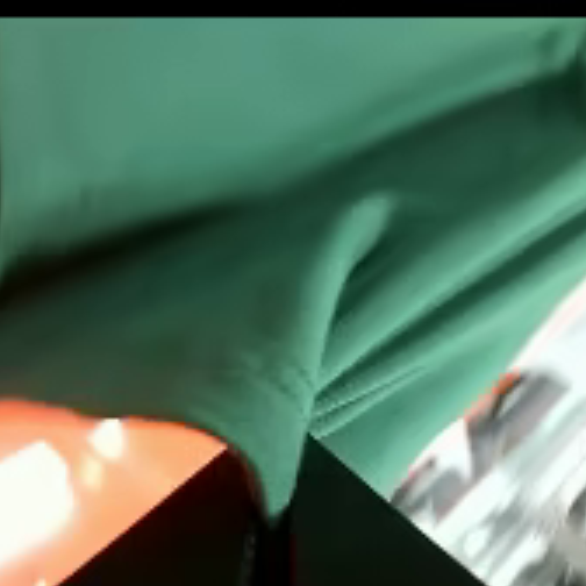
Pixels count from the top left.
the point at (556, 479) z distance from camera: 70.7 centimetres
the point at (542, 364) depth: 64.0 centimetres
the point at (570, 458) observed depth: 72.7 centimetres
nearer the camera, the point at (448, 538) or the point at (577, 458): the point at (448, 538)
